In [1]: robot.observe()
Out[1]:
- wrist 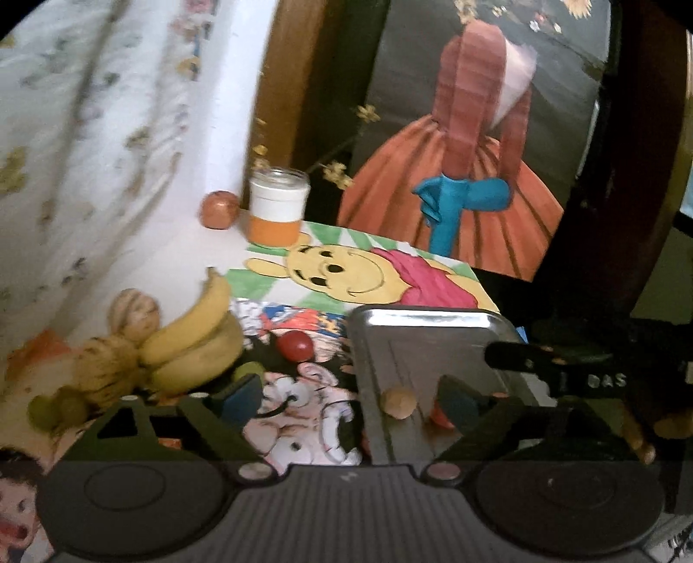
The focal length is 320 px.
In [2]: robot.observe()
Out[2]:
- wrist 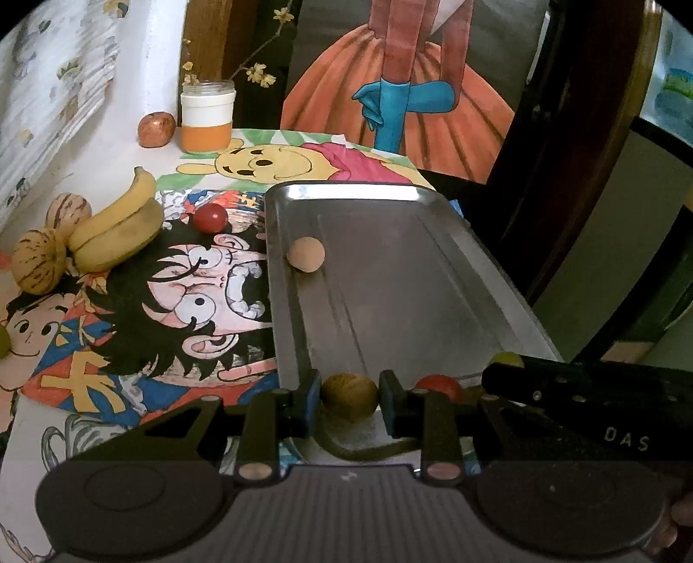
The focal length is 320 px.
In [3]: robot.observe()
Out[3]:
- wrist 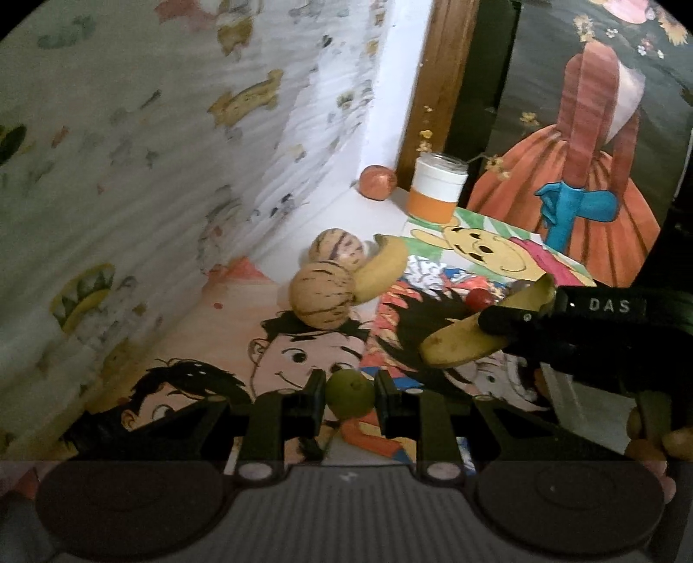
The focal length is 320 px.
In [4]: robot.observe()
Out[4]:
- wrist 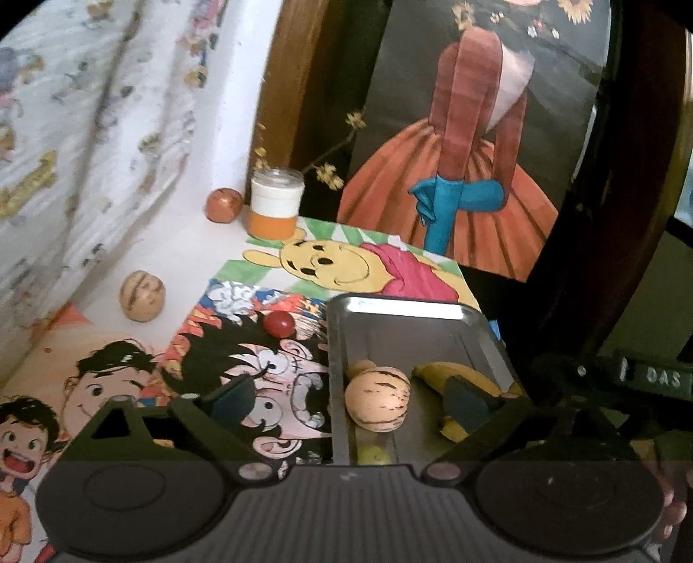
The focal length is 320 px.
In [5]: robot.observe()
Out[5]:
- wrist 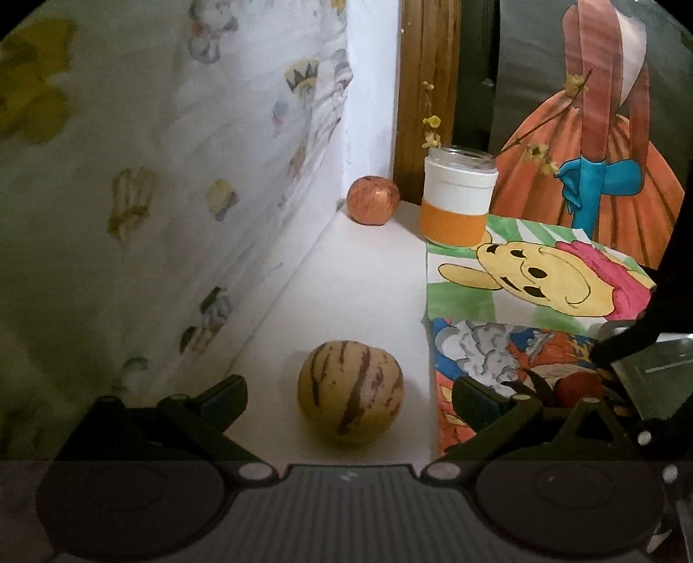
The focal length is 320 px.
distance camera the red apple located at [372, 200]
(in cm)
36.0 cm
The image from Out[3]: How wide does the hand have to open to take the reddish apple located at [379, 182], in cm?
6.3 cm
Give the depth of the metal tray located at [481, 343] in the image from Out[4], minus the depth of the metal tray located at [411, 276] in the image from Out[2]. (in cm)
10.2 cm
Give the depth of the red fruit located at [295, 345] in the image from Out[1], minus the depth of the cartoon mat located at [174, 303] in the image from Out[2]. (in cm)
6.9 cm
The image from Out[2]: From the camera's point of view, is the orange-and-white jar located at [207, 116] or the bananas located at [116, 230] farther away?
The orange-and-white jar
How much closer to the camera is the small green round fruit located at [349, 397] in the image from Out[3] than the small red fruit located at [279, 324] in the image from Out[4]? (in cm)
18.1 cm
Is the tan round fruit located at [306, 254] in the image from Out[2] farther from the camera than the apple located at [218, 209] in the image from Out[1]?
Nope
